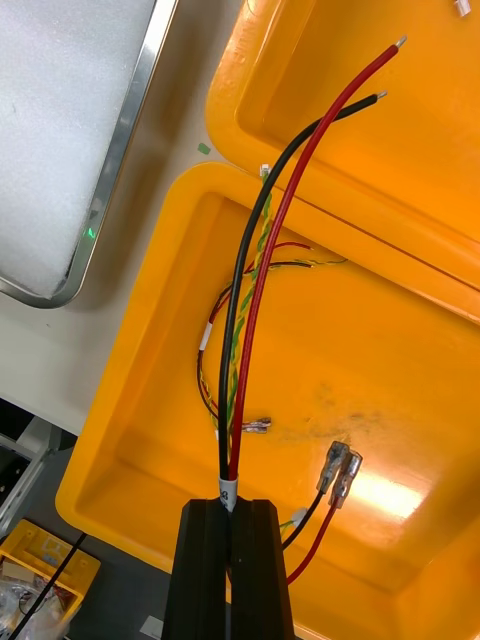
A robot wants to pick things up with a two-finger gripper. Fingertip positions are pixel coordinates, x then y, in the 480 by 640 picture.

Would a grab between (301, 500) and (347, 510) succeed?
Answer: No

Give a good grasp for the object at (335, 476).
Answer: [[287, 473], [364, 494]]

